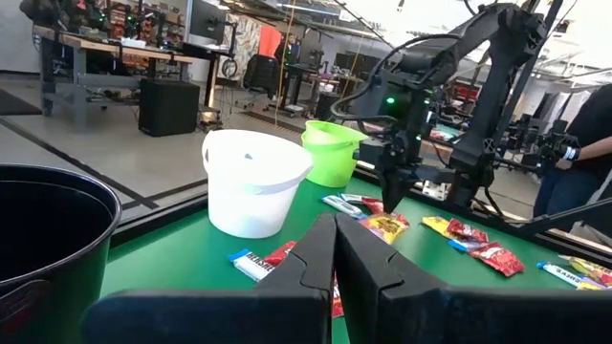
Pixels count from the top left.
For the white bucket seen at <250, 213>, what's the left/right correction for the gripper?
8.7 cm left.
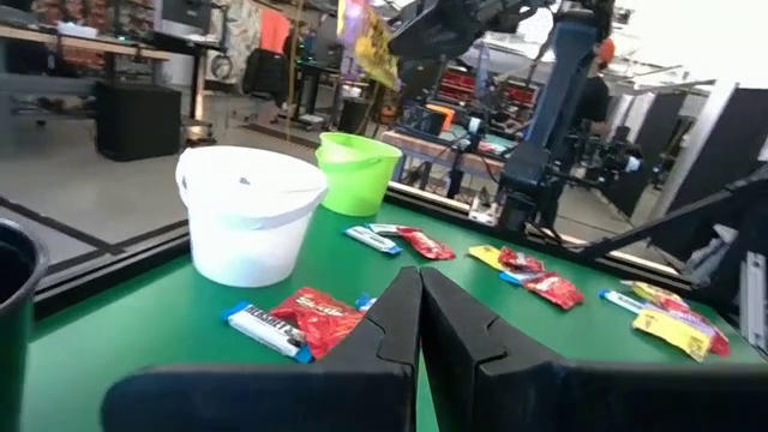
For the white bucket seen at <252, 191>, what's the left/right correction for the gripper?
13.3 cm left.
